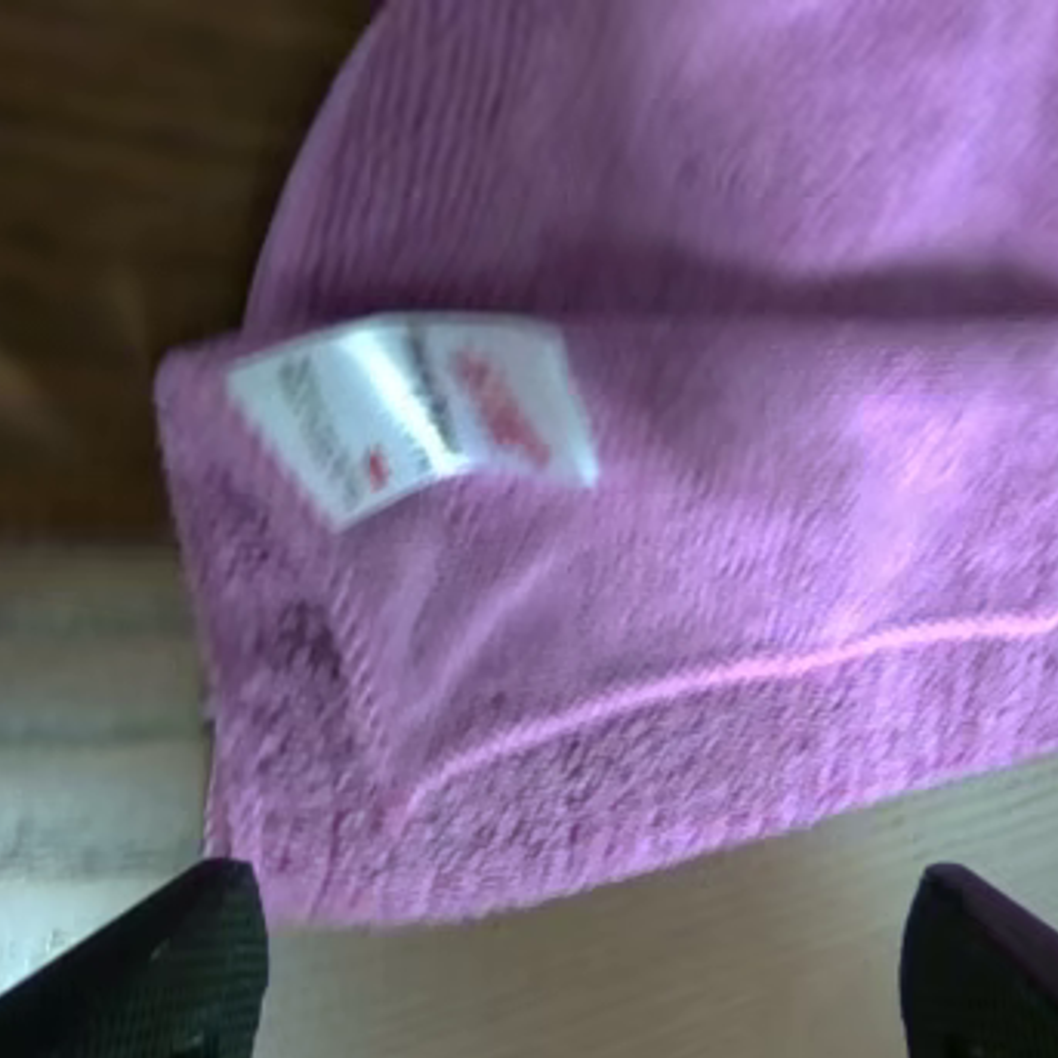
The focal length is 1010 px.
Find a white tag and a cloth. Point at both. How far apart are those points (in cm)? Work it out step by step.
White tag: pixel (399, 402), depth ≈ 11.4 cm
Cloth: pixel (1016, 276), depth ≈ 17.6 cm
Difference across the image ≈ 10.3 cm
Depth difference = 17.6 - 11.4 = 6.2 cm
Distance = sqrt(difference across the image^2 + depth difference^2) = sqrt(10.3^2 + 6.2^2) = 12.0 cm
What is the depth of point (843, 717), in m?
0.17
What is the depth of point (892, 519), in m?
0.16
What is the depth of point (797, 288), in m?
0.15
